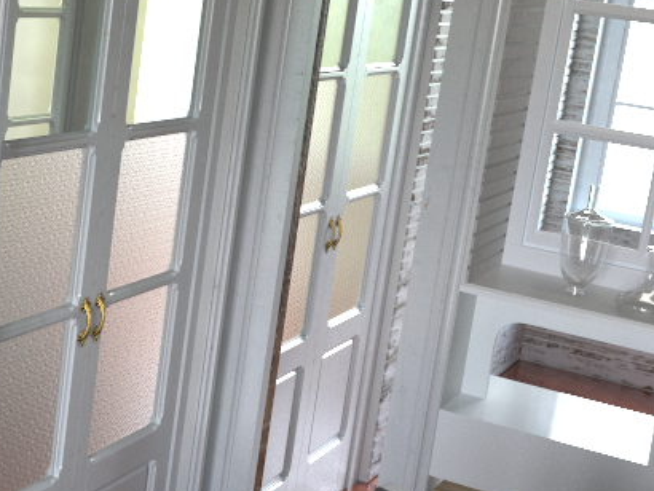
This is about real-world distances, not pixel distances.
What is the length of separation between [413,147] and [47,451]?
237 cm

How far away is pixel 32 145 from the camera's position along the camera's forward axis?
9.68ft

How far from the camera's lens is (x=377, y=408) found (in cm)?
550

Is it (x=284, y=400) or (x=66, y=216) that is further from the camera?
(x=284, y=400)

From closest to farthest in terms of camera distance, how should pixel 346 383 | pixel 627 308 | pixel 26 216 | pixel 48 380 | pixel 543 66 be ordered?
pixel 26 216, pixel 48 380, pixel 627 308, pixel 543 66, pixel 346 383

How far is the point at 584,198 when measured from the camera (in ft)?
13.0

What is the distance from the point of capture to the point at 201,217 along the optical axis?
12.4 feet

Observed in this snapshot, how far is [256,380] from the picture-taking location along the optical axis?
157 inches

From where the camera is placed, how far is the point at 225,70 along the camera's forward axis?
3716 millimetres

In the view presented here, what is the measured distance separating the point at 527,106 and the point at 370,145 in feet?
3.66

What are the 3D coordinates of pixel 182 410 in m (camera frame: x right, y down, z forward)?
(-0.40, 0.46, 3.91)

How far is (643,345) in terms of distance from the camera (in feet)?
12.4

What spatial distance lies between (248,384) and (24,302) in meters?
1.07

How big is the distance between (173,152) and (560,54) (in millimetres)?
1097

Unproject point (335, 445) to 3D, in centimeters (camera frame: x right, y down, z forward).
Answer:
(3, 74, 525)

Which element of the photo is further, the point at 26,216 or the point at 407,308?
the point at 407,308

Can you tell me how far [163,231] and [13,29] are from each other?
934 mm

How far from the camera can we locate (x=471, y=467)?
380 cm

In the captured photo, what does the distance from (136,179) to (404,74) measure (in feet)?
6.11

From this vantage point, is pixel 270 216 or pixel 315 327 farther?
pixel 315 327

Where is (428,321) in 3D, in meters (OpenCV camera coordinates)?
(0.26, 0.20, 3.77)

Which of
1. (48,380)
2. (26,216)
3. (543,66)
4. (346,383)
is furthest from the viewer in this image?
(346,383)

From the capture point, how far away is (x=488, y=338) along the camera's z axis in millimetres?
3931
